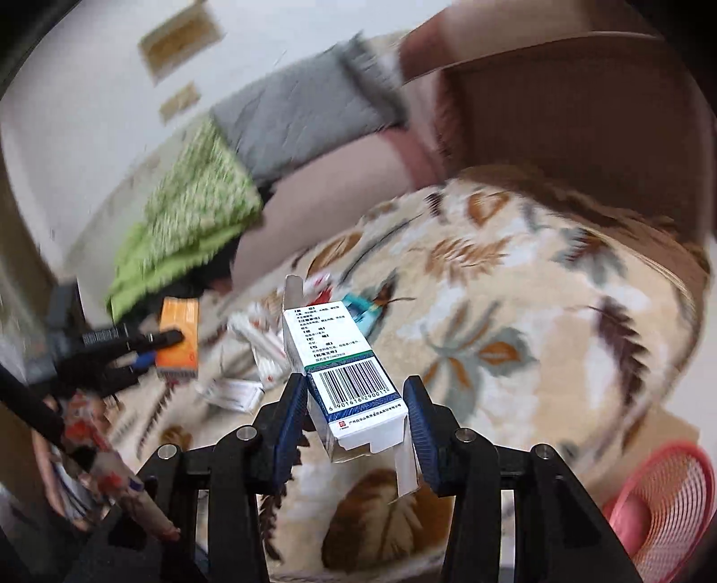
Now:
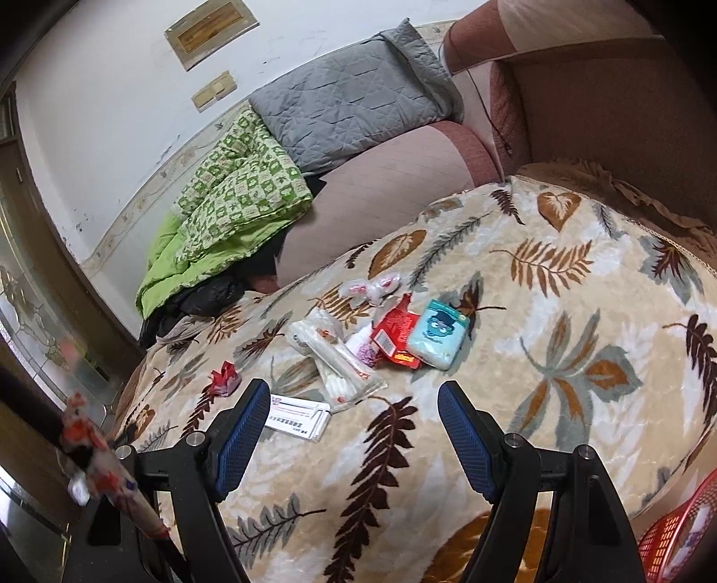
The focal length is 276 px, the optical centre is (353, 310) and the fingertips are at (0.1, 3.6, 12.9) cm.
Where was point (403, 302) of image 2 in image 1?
[322, 296]
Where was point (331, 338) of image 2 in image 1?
[262, 327]
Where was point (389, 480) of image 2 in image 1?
[303, 441]
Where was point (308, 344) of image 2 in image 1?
[243, 332]
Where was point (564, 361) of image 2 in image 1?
[457, 342]
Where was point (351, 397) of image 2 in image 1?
[277, 376]
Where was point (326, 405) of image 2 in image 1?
[260, 383]
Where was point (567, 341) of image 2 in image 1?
[463, 325]
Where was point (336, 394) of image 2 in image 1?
[267, 374]
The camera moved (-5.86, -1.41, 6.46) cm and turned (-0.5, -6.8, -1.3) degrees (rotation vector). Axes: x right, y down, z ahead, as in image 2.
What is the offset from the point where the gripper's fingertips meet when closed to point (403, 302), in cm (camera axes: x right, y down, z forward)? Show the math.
Same point in image 1: (322, 296)
Lens distortion: small
Without the rotation = (322, 296) rotated by (0.5, 6.8, 1.3) degrees = (355, 293)
Shift in x = 355 - 403 = -48 px
Pixels from centre = 355 - 353 = 2 px
Depth = (focal length * move right - pixels from centre * move ahead) / shift = (276 * (-5.86) - 2 * 6.46) / (-48) = (-1617.36 - 12.92) / (-48) = -1630.28 / (-48) = 34.0 cm
Right of the camera = (x - centre x) * depth / focal length = (403 - 353) * 34.0 / 276 = 6.2 cm
Down from the camera = (y - centre y) * depth / focal length = (302 - 310) * 34.0 / 276 = -1.0 cm
From the fingertips = (right, down, depth) - fingertips = (6.2, -1.0, 34.0) - (0.1, 3.6, 12.9) = (6.1, -4.6, 21.1) cm
Would the fingertips close on that exact spot? no
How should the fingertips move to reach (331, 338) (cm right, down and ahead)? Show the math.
Same point in image 1: (262, 327)
Lens distortion: too large to triangulate
Estimated depth: about 31.9 cm
Right of the camera = (x - centre x) * depth / focal length = (331 - 353) * 31.9 / 276 = -2.5 cm
Down from the camera = (y - centre y) * depth / focal length = (338 - 310) * 31.9 / 276 = 3.2 cm
From the fingertips = (right, down, depth) - fingertips = (-2.5, 3.2, 31.9) - (0.1, 3.6, 12.9) = (-2.6, -0.4, 19.0) cm
Would the fingertips close on that exact spot? no
